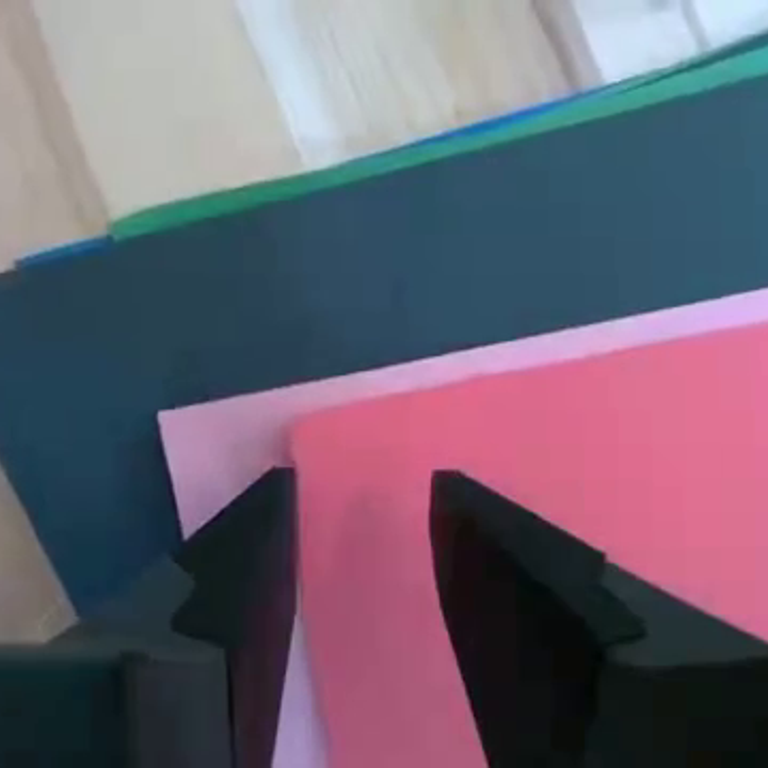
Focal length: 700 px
Before approaching the green sheet at (218, 203), the arm must first move twenty-seven millimetres left and forty-two millimetres up.
The side offset from the fingertips to the pink sheet at (764, 457) works out to ninety-four millimetres right.
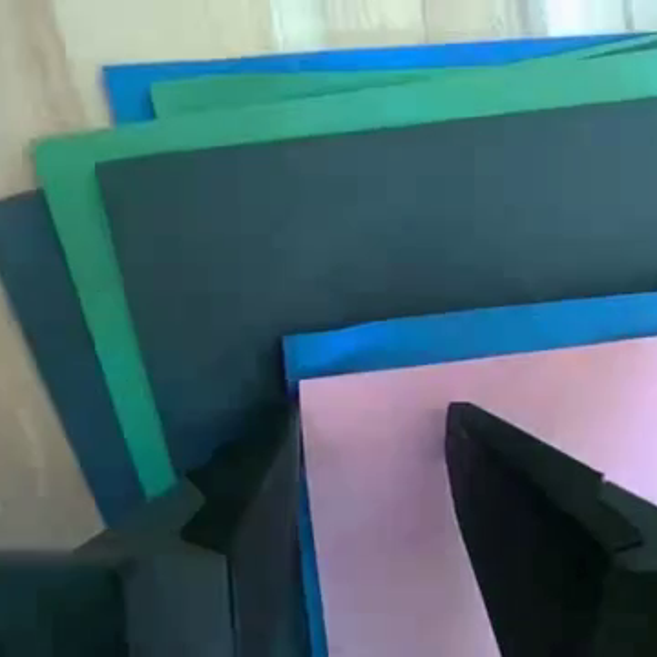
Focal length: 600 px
Before approaching the blue sheet at (128, 79), the arm must first move forty-three millimetres left and sixty millimetres up.
The side offset from the fingertips to the green sheet at (70, 185) works out to fifty millimetres left.
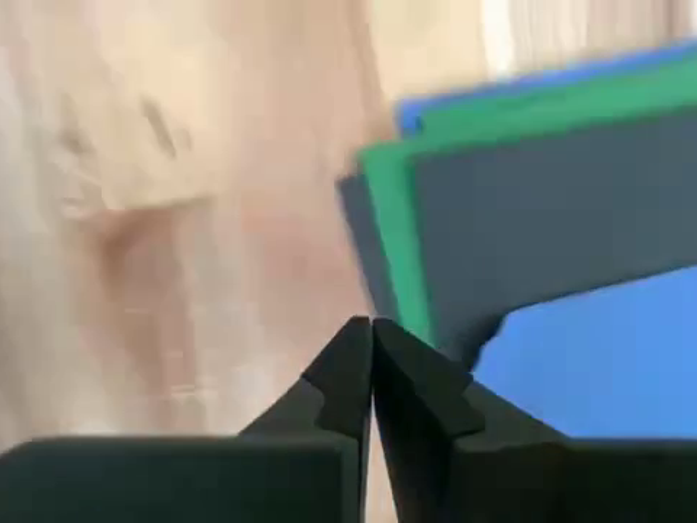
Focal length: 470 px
Before approaching the dark grey sheet at (561, 215), the arm must first move seventy-one millimetres right and twelve millimetres up.
The side offset from the fingertips to the blue sheet at (655, 356) works out to one hundred eighteen millimetres right.
